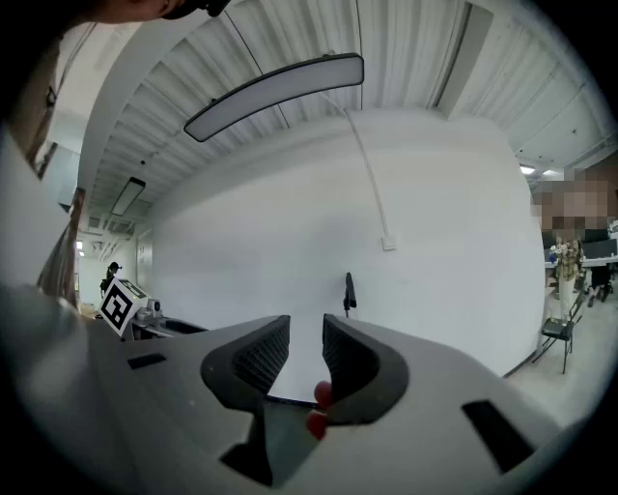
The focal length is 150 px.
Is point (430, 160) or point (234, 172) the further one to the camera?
point (234, 172)

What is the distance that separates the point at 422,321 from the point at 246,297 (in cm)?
136.4

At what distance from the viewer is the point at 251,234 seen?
1.184 metres

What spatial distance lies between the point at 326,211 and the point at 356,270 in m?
0.470

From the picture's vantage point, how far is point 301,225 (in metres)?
1.081

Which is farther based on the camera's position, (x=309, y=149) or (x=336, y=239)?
(x=309, y=149)

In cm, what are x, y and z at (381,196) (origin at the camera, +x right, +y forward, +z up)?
(51.8, 95.7, 34.7)

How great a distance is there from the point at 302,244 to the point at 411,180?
37.79 inches

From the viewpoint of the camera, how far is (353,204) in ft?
3.288

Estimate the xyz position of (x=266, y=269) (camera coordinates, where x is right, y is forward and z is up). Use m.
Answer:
(-0.346, 1.117, -0.192)

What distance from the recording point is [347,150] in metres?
1.057

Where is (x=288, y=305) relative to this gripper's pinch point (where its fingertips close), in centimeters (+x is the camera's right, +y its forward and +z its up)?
(-15.5, 93.5, -40.6)

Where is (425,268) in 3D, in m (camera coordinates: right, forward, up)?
(0.788, 0.836, -0.159)

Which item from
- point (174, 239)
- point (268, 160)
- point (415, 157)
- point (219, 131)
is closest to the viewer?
point (219, 131)

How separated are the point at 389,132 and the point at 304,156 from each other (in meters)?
0.777

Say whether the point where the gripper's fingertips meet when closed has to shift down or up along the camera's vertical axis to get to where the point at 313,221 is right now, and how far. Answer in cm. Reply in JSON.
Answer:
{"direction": "up", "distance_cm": 22.4}

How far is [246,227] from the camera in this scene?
1205 millimetres

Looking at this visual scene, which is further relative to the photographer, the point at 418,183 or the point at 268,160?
the point at 268,160

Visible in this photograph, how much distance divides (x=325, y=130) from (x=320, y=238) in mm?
1011

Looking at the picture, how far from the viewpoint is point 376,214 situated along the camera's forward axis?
0.957 m

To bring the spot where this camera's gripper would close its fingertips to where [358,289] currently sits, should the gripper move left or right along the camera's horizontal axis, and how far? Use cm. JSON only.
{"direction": "right", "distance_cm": 33.9}

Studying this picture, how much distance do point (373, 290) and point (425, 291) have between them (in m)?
0.375

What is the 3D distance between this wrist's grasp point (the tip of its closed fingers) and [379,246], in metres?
0.957

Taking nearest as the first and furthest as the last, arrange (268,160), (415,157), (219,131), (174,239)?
(219,131) → (415,157) → (268,160) → (174,239)

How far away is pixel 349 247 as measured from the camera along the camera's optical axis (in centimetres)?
98.2

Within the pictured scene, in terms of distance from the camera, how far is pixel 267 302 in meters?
1.085

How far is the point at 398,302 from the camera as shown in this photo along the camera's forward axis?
0.860 meters
